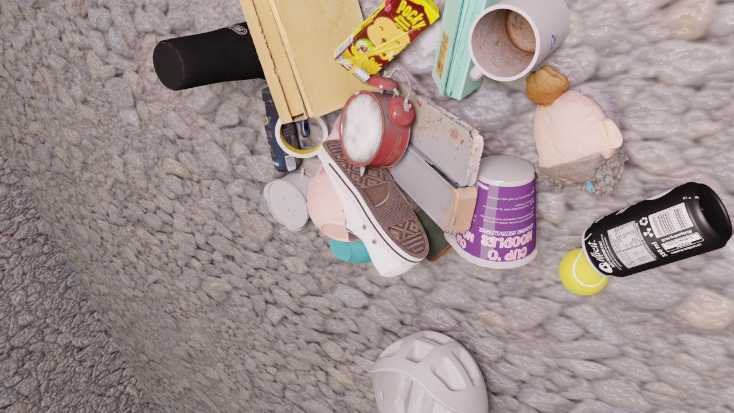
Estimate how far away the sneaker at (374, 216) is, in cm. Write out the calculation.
Edge pixels: (327, 140), (410, 269)
Actual span parallel to the image plane ~ 23.7 cm
Span in pixels = sqrt((410 - 327)**2 + (269 - 140)**2) = 153 px
Focal length ~ 530 px
Distance from the camera = focal length * actual span / span in pixels = 530 * 23.7 / 153 = 82.1 cm
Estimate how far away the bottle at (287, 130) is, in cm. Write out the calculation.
Edge pixels: (268, 87), (287, 172)
Actual span parallel to the image plane ~ 16.2 cm
Span in pixels = sqrt((287 - 268)**2 + (172 - 87)**2) = 87 px
Distance from the camera = focal length * actual span / span in pixels = 530 * 16.2 / 87 = 98.7 cm
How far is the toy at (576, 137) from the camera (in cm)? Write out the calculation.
Edge pixels: (560, 72), (560, 188)
Actual span parallel to the image plane ~ 14.1 cm
Span in pixels = 188 - 72 = 116 px
Distance from the camera = focal length * actual span / span in pixels = 530 * 14.1 / 116 = 64.4 cm
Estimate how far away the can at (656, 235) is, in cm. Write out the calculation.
Edge pixels: (585, 253), (725, 207)
Actual span parallel to the image plane ~ 17.9 cm
Span in pixels = sqrt((725 - 585)**2 + (253 - 207)**2) = 147 px
Distance from the camera = focal length * actual span / span in pixels = 530 * 17.9 / 147 = 64.5 cm
